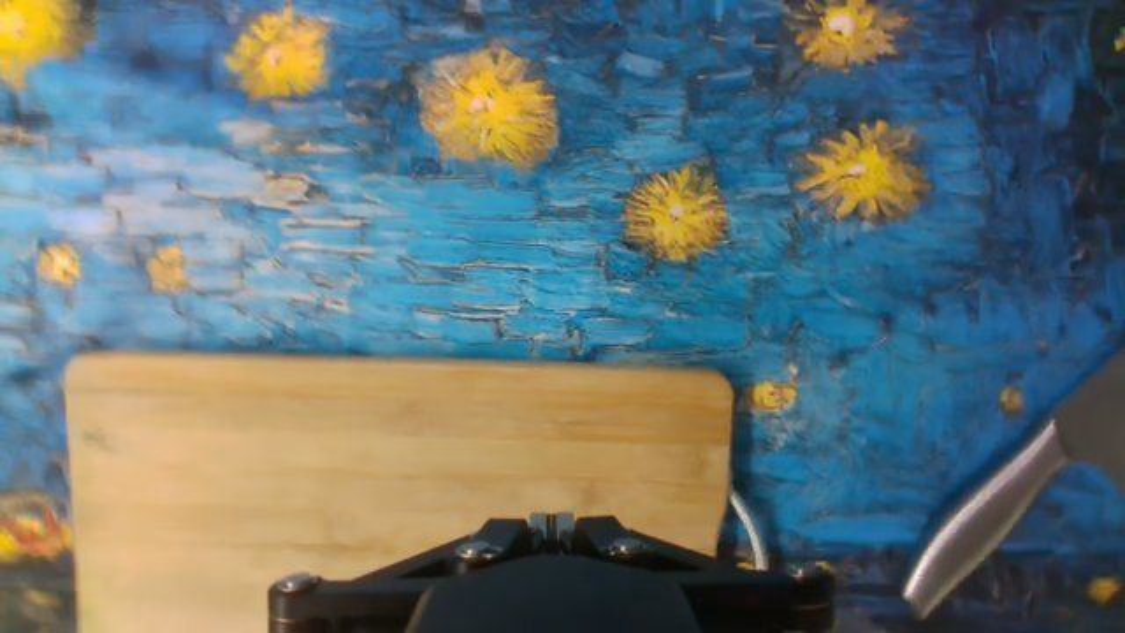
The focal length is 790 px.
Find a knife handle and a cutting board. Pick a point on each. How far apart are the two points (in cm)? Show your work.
Knife handle: at (990, 510), depth ≈ 40.8 cm
Cutting board: at (268, 466), depth ≈ 40.4 cm
Difference across the image ≈ 36.9 cm
Depth difference = 40.8 - 40.4 = 0.4 cm
Distance = sqrt(difference across the image^2 + depth difference^2) = sqrt(36.9^2 + 0.4^2) = 36.9 cm
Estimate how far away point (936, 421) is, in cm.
41.7
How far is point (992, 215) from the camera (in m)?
0.401
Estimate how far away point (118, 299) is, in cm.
40.6
